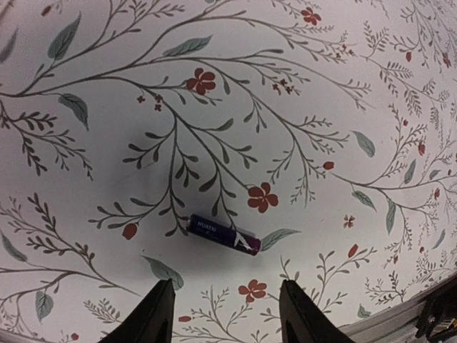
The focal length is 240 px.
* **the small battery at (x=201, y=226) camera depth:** 0.12 meters
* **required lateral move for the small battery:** left
